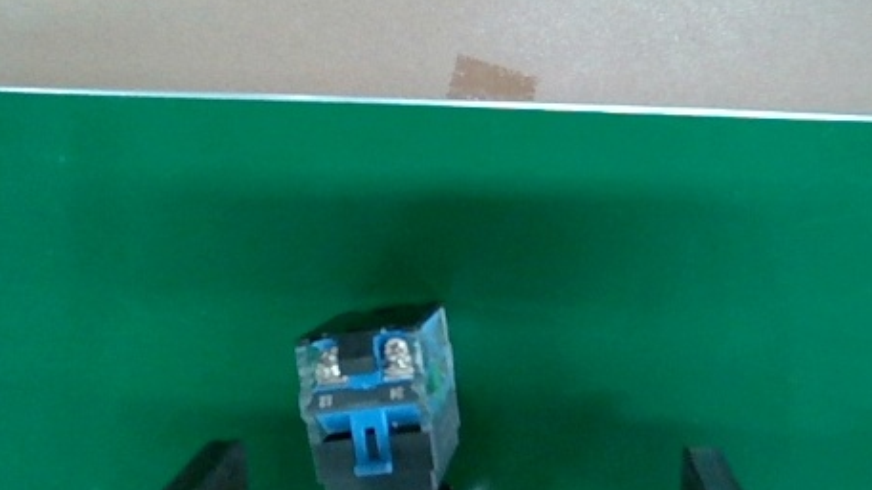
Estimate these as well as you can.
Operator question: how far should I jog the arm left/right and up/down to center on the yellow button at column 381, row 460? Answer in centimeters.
2 cm to the left, 0 cm up
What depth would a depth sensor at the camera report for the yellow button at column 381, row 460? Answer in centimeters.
16 cm
